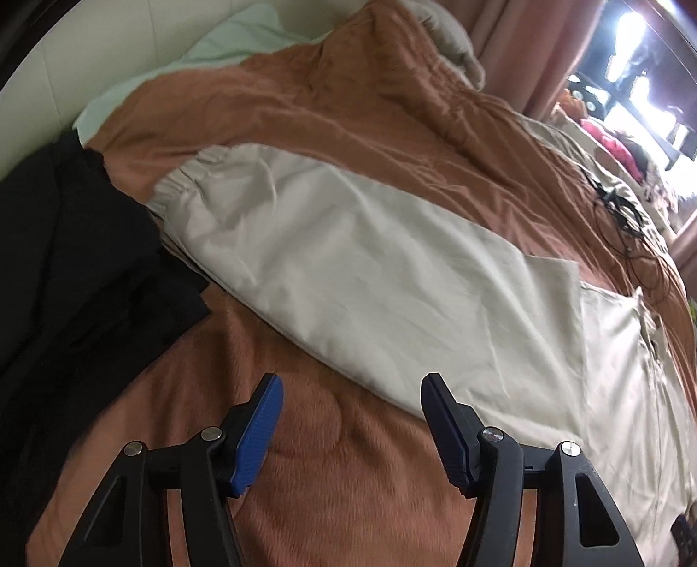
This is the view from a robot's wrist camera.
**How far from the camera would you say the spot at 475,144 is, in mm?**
~456 mm.

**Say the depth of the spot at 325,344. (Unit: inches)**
~7.0 in.

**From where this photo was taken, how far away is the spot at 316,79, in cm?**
~48.4 cm.

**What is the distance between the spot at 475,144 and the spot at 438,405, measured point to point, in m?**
~0.523 m.

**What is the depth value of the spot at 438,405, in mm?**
~87 mm.

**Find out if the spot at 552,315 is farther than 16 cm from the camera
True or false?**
True.

